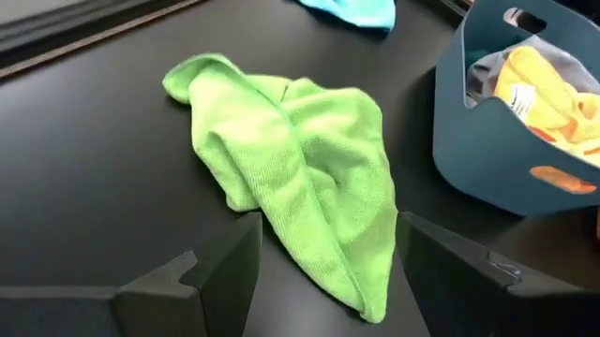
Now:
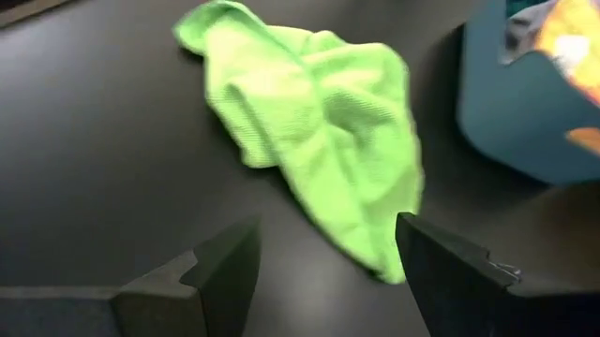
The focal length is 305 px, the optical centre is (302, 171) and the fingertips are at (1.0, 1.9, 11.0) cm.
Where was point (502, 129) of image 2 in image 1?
[471, 167]
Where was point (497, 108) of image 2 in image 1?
[465, 147]
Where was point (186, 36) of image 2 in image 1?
[172, 87]
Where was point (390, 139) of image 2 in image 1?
[366, 179]
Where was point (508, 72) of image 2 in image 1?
[472, 116]
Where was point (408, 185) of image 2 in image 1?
[385, 224]
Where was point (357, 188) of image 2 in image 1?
[336, 228]
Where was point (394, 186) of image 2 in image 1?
[371, 225]
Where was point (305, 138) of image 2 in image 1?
[284, 181]
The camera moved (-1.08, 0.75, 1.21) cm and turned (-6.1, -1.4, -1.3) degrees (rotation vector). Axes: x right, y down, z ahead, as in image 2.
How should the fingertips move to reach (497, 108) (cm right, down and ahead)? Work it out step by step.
Same point in image 1: (465, 147)
Lens distortion: small
With the camera's turn undone = (465, 147) rotated by (6.1, 1.4, 1.3) degrees = (478, 117)
Disparity in x = 478 − 497 = -19 px
Pixels from centre = 478 − 302 = 176 px
Depth = (focal length × move right − pixels from centre × move ahead) ÷ disparity = (305 × (-1.08) − 176 × 1.21) ÷ (-19) = (-329.4 − 212.96) ÷ (-19) = -542.36 ÷ (-19) = 28.5 cm
Right of the camera ≈ 18.4 cm
Down from the camera ≈ -6.0 cm
From the fingertips = (right, down, depth) − fingertips = (18.4, -6.0, 28.5) − (1.0, 1.9, 11.0) = (17.4, -7.9, 17.5) cm
Between the fingers? no
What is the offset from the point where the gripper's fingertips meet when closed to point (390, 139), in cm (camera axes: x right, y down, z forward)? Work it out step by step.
Same point in image 1: (366, 179)
Lens distortion: small
With the camera's turn undone = (366, 179) rotated by (6.1, 1.4, 1.3) degrees = (374, 148)
Disparity in x = 374 − 390 = -16 px
Pixels from centre = 374 − 302 = 72 px
Depth = (focal length × move right − pixels from centre × move ahead) ÷ disparity = (305 × (-1.08) − 72 × 1.21) ÷ (-16) = (-329.4 − 87.12) ÷ (-16) = -416.52 ÷ (-16) = 26.0 cm
Right of the camera = (x − centre x) × depth ÷ focal length = (390 − 302) × 26.0 ÷ 305 = 7.5 cm
Down from the camera = (y − centre y) × depth ÷ focal length = (139 − 171) × 26.0 ÷ 305 = -2.7 cm
From the fingertips = (right, down, depth) − fingertips = (7.5, -2.7, 26.0) − (1.0, 1.9, 11.0) = (6.5, -4.6, 15.0) cm
Between the fingers? no
